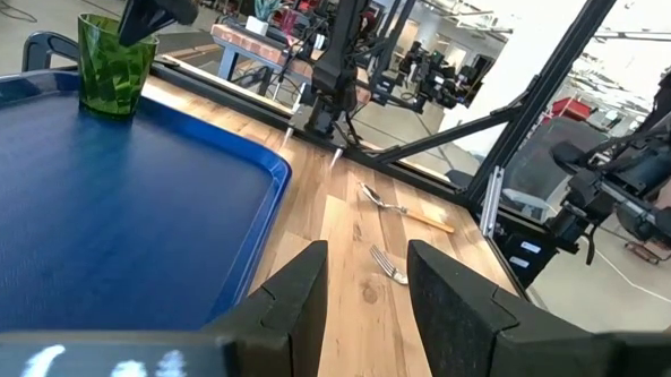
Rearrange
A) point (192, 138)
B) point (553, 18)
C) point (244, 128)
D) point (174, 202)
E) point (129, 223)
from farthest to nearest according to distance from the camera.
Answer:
point (553, 18)
point (244, 128)
point (192, 138)
point (174, 202)
point (129, 223)

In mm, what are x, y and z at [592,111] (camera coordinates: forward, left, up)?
(4221, -2995, 897)

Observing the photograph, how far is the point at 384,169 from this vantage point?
0.777m

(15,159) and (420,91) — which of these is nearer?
(15,159)

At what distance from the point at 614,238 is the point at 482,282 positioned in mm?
5904

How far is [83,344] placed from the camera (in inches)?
1.36

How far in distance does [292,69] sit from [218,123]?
118.0 centimetres

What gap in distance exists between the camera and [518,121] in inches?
28.49

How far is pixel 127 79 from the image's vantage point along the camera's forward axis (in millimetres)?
474

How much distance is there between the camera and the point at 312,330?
77 mm

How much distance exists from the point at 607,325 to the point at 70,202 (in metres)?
3.326

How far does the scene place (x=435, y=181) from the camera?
0.830m

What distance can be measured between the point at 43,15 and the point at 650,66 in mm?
6057

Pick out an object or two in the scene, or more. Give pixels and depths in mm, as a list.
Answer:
- cup (114,65): 457 mm

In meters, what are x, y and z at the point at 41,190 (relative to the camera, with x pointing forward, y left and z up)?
(0.332, 0.267, -0.002)

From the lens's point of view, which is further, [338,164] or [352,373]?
[338,164]

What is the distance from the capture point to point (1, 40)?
2647 millimetres

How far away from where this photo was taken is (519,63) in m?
4.189
